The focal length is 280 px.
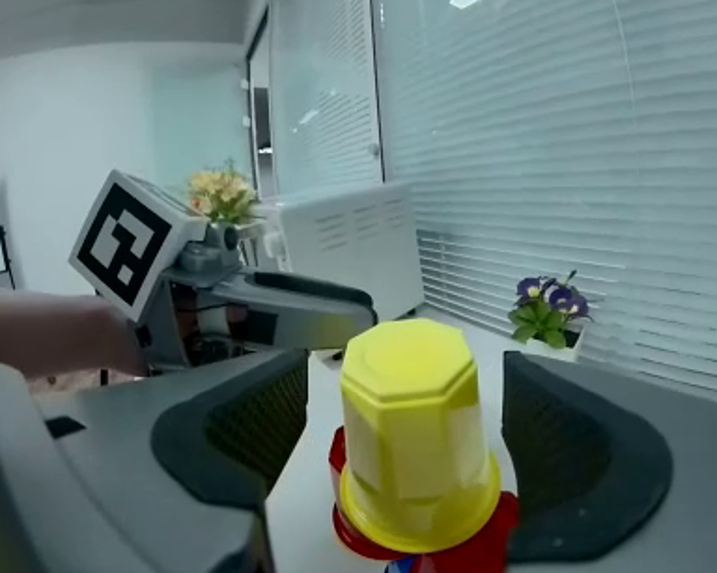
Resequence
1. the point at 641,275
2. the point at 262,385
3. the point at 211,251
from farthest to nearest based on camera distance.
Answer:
the point at 641,275 > the point at 211,251 > the point at 262,385

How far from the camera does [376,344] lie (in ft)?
0.324

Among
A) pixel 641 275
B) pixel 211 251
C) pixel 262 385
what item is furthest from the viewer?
pixel 641 275

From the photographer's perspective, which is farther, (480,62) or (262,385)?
(480,62)

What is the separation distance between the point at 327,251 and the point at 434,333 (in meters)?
0.342

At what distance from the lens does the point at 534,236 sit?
0.392 m

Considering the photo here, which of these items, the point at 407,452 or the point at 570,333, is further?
the point at 570,333

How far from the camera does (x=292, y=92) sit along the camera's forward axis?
1088 mm

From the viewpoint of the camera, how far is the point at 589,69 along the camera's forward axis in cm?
22.1

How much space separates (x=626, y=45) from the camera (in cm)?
16.6

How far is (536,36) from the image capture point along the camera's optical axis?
254 mm

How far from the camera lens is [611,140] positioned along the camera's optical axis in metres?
0.241

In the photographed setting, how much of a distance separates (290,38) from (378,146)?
967mm

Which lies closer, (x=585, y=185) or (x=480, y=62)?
(x=585, y=185)

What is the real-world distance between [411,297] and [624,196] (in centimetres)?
40.3

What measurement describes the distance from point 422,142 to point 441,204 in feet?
0.460

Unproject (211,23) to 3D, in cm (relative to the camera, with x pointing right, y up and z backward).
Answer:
(-135.1, 206.6, -161.0)

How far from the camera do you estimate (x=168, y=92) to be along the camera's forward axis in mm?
1707

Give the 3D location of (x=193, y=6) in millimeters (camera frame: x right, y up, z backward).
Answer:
(-1522, 2170, -1483)

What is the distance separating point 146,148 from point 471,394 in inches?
102.93

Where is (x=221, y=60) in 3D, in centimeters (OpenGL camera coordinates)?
(-123.3, 177.1, -178.0)

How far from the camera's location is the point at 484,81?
0.359 metres

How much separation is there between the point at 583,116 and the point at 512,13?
0.212m
